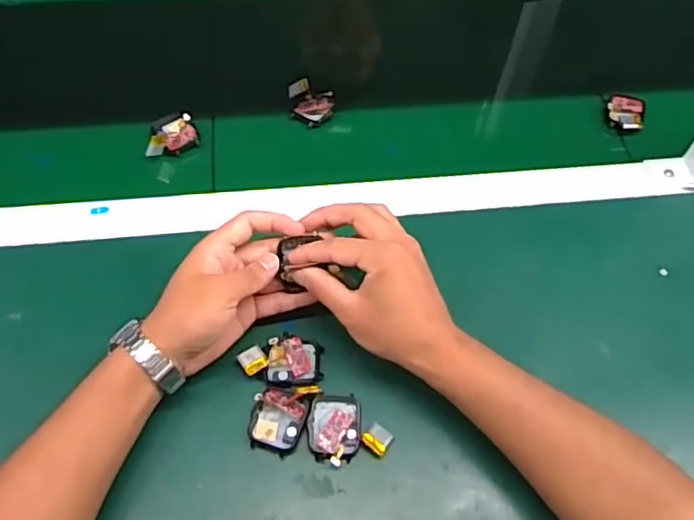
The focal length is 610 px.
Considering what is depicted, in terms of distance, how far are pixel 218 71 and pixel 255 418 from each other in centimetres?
97.4

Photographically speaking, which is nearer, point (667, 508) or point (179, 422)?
point (667, 508)

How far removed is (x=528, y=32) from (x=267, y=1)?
0.536 m

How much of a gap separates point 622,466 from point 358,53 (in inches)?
40.34

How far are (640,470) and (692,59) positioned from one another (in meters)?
0.735

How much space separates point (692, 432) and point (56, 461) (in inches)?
17.79

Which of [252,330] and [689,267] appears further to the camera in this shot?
[689,267]

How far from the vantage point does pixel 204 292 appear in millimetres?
416

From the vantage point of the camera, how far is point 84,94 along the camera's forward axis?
4.053ft

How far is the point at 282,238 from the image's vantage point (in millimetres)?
458

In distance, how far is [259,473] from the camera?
17.04 inches

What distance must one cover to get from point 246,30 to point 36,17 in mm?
448

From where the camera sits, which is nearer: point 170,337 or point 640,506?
point 640,506

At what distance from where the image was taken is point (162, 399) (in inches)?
17.12

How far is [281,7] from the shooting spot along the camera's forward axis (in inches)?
47.69

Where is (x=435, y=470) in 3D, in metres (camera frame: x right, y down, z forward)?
(0.064, 0.151, 0.439)

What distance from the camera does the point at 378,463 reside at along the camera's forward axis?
0.442 meters

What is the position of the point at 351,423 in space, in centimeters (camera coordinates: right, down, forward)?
(0.3, 11.9, 44.5)

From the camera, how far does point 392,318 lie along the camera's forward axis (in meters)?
0.414

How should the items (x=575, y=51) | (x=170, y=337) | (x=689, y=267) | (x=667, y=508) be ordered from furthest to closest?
1. (x=575, y=51)
2. (x=689, y=267)
3. (x=170, y=337)
4. (x=667, y=508)

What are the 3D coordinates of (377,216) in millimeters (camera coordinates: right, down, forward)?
(22, -32, 448)

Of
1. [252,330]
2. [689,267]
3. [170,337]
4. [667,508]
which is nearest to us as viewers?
[667,508]

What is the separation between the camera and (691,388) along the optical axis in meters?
0.484
